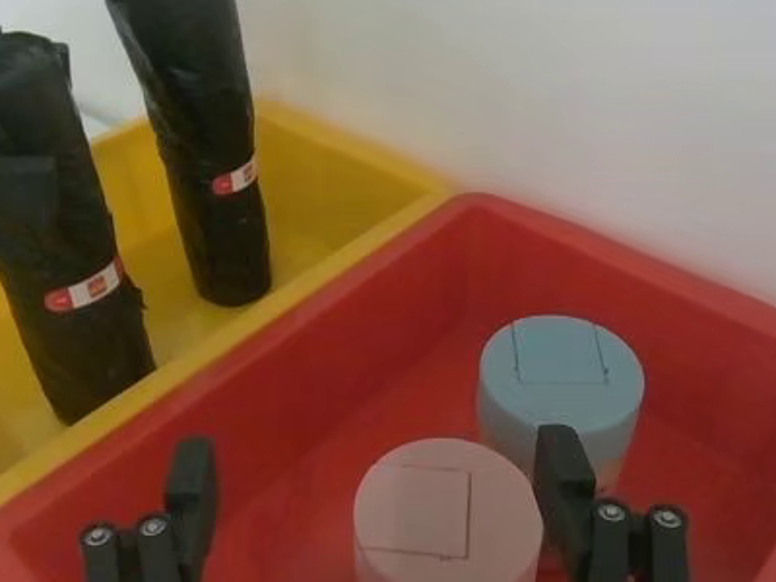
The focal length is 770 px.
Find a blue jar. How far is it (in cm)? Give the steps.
Position in the image: (559, 385)
Endpoints: (478, 393), (640, 401)
Apparent size = sqrt((640 - 478)^2 + (401 - 393)^2) = 162 px
Real size ≈ 4.8 cm
Distance from the camera = focal length * real size / apparent size = 770 * 4.8 / 162 = 22.8 cm
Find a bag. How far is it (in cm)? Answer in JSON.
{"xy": [53, 239], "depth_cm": 26.4}
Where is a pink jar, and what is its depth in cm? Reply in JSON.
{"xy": [441, 524], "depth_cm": 19.5}
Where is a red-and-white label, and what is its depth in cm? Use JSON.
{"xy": [88, 288], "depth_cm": 28.4}
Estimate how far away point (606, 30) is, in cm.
27.9
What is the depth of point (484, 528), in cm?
19.3
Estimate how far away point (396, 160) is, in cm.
37.0
